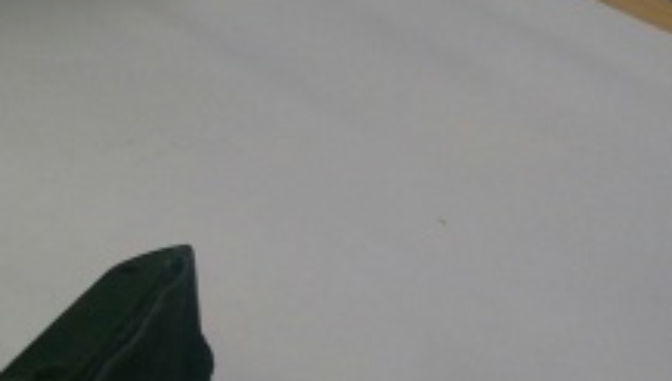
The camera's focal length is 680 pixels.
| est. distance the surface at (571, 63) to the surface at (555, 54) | 1 cm |
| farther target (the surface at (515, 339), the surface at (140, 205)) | the surface at (140, 205) |
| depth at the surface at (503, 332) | 21 cm |
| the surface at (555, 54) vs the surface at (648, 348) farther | the surface at (555, 54) |
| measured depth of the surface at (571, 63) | 34 cm |
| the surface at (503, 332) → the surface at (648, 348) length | 5 cm |
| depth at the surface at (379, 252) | 23 cm |
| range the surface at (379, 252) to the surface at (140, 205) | 8 cm |
